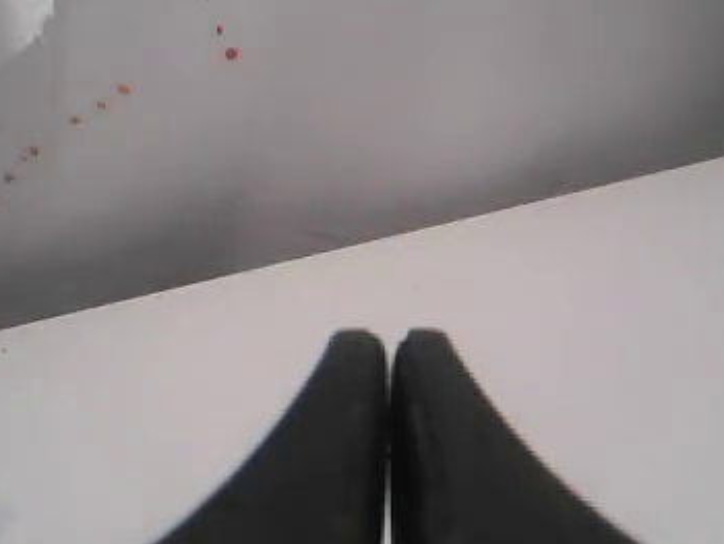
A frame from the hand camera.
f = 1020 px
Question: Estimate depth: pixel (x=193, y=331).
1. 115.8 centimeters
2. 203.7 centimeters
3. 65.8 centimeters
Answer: 3.

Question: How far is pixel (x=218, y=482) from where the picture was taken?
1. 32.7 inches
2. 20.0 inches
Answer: 2.

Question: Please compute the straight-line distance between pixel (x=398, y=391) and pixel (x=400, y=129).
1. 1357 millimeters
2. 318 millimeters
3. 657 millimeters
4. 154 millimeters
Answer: 3.

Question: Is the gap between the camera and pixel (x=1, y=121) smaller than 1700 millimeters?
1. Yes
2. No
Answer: 1.

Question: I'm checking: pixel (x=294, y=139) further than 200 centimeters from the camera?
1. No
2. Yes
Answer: 1.

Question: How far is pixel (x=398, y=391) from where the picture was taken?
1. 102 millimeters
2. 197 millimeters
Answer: 1.

